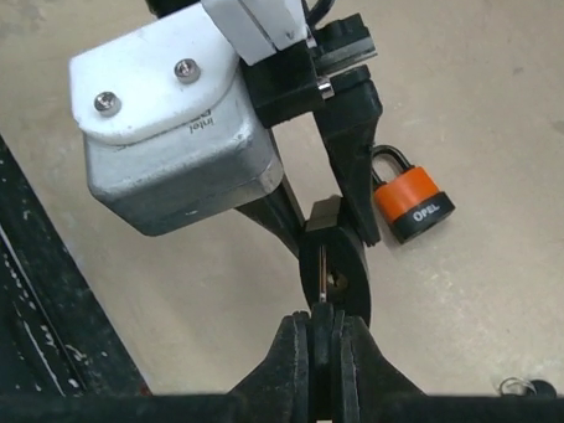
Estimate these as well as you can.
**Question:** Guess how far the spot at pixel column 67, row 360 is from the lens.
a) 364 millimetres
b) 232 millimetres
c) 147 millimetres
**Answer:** a

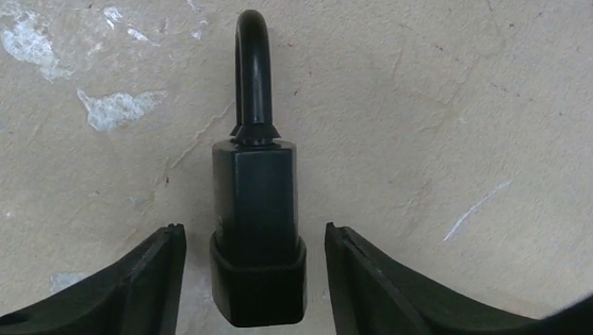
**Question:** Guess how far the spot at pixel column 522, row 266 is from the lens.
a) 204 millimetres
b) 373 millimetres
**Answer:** a

